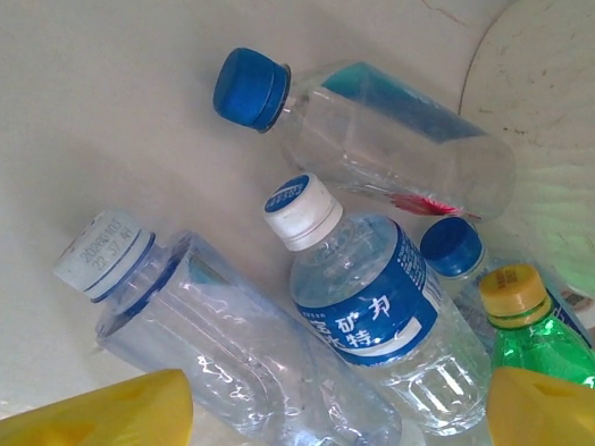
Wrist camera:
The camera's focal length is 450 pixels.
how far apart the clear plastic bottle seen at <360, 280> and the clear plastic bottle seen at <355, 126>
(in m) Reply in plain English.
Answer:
The vector from the clear plastic bottle seen at <360, 280> to the clear plastic bottle seen at <355, 126> has a length of 0.066 metres.
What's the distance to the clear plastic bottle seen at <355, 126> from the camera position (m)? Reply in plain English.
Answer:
The clear plastic bottle seen at <355, 126> lies at roughly 0.190 metres from the camera.
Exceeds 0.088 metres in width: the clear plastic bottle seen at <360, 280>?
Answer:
no
